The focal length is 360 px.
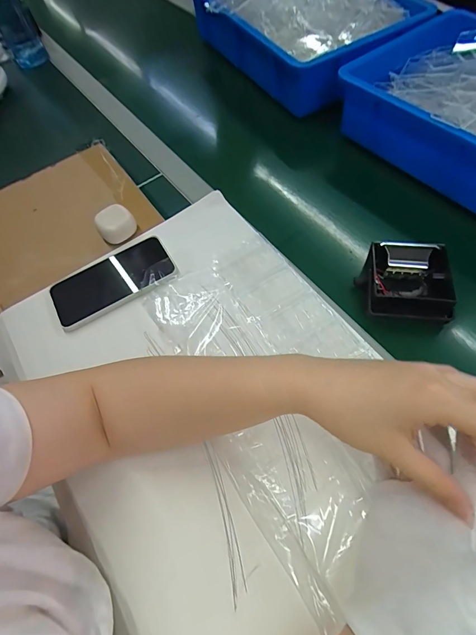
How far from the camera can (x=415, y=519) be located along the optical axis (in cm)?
24.9

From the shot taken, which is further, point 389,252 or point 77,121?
point 77,121

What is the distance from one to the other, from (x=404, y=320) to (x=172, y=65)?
99.1 centimetres

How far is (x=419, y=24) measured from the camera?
1.958 ft

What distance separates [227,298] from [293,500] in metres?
0.221

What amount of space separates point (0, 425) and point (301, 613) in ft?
0.901

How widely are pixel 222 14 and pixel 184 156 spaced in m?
0.904

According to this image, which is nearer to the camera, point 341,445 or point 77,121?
point 341,445

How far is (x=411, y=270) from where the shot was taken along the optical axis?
1.425 feet

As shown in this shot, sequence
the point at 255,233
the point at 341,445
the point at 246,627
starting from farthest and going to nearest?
1. the point at 255,233
2. the point at 341,445
3. the point at 246,627

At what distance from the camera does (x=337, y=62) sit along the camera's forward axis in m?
0.548

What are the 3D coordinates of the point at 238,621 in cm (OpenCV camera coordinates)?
(0.1, 24.9, 29.5)

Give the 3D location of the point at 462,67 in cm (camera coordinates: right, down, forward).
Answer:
(34.8, -38.7, 55.8)

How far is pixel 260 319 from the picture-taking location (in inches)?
16.81

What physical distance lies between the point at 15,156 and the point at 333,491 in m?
1.056

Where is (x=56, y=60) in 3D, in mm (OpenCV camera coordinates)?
(-507, -718, 1009)

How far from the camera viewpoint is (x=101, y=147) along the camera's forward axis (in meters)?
0.648

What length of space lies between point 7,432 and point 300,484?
25.1 centimetres

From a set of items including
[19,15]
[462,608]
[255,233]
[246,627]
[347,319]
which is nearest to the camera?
[462,608]

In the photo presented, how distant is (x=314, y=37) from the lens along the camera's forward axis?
0.598 m

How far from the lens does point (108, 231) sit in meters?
0.509

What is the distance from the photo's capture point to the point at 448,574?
0.209 metres

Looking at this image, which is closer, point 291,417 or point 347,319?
point 291,417
